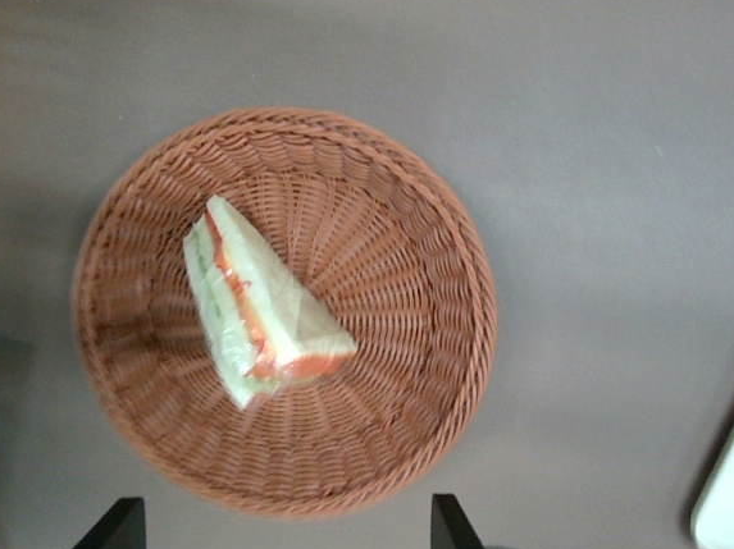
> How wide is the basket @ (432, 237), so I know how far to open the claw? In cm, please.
28.7 centimetres
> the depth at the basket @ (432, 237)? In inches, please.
13.6 inches
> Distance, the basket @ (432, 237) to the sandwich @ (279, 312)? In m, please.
0.124 metres
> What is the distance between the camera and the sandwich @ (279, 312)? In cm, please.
28.8 centimetres
